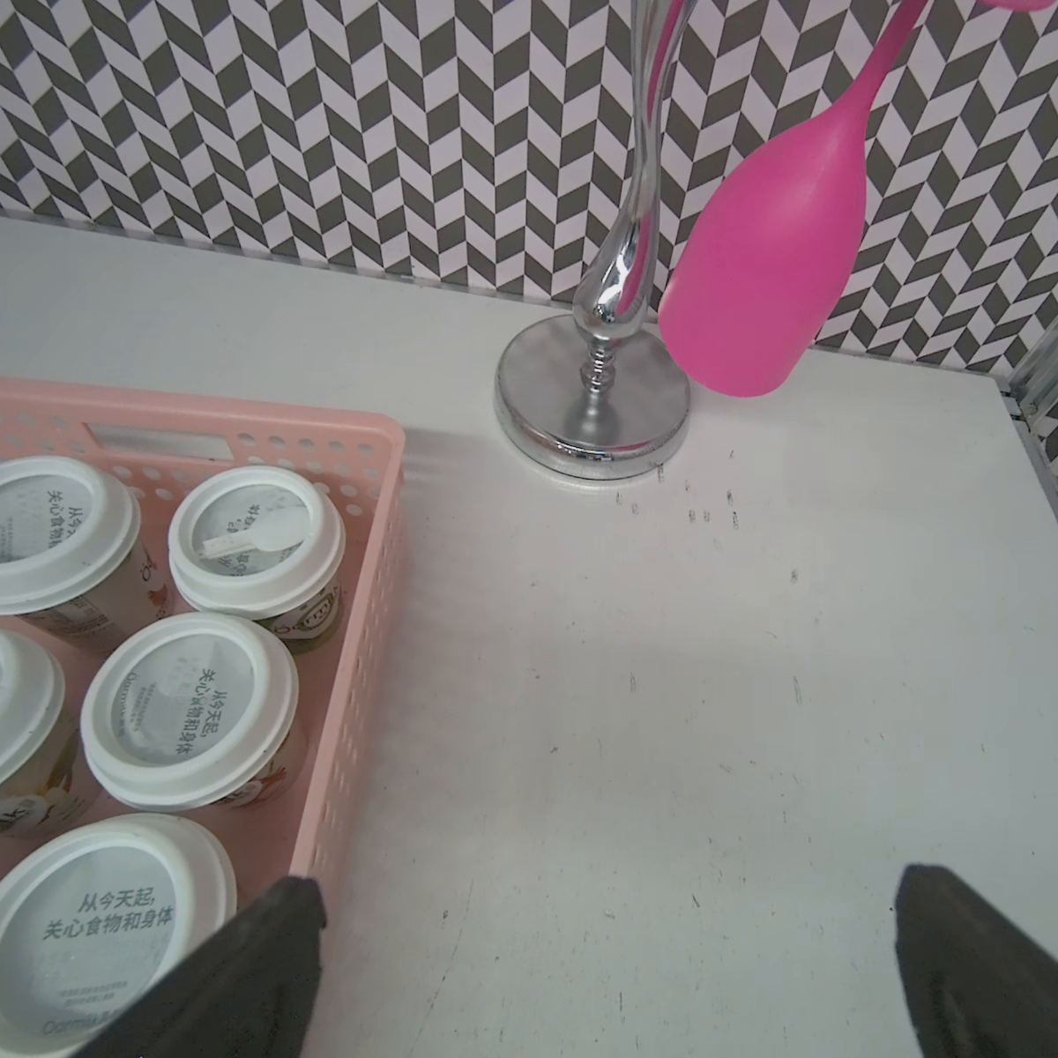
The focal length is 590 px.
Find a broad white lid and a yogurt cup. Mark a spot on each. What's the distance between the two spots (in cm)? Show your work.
Broad white lid: pixel (62, 960), depth ≈ 18.7 cm
Yogurt cup: pixel (32, 534), depth ≈ 25.8 cm
Gap in the image plane ≈ 14.7 cm
Depth gap = 25.8 - 18.7 = 7.1 cm
Straight-line distance = √(gap in the image plane² + depth gap²) = √(14.7² + 7.1²) = 16.3 cm
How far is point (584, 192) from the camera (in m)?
0.452
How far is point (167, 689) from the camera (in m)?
0.237
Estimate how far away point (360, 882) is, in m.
0.269
